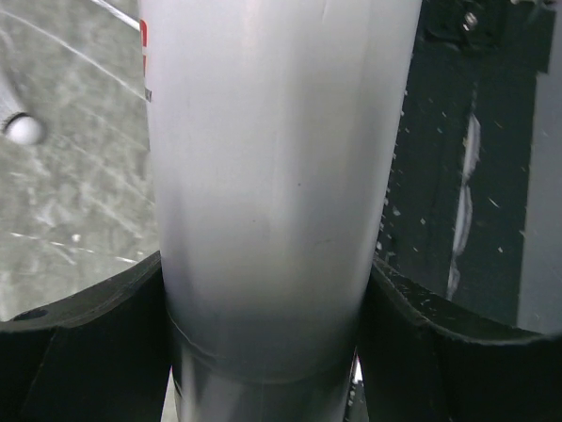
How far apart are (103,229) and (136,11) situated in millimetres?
221

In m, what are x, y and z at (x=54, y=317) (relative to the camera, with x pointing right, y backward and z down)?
(-0.046, -0.074, 0.022)

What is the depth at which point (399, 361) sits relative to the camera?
0.274ft

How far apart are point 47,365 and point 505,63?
1.282ft

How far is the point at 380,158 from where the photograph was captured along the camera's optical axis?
7.9 centimetres

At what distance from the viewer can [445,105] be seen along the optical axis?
1.059 feet

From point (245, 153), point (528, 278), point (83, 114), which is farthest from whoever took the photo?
point (83, 114)

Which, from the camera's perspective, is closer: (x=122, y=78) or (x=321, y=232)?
(x=321, y=232)

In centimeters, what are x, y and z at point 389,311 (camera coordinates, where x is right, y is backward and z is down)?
(2.7, -9.2, 2.5)

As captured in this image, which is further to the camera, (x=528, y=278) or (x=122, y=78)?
(x=122, y=78)

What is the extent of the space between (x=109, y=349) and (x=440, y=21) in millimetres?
372

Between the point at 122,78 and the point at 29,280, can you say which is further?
the point at 122,78

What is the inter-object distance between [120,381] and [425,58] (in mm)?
350

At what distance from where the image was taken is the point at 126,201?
0.329m

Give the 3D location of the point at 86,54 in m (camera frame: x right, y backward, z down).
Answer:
(-0.193, -0.361, -0.155)

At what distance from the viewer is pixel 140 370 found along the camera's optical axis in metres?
0.099

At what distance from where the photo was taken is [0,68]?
1.198ft

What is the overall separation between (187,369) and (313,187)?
0.066 m

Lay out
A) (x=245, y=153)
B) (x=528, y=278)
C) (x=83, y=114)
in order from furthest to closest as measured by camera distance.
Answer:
(x=83, y=114) > (x=528, y=278) > (x=245, y=153)

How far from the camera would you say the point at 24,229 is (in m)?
0.331

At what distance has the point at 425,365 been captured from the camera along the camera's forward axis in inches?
2.68

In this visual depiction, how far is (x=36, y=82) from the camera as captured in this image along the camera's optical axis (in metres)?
0.359

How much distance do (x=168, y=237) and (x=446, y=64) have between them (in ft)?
1.086
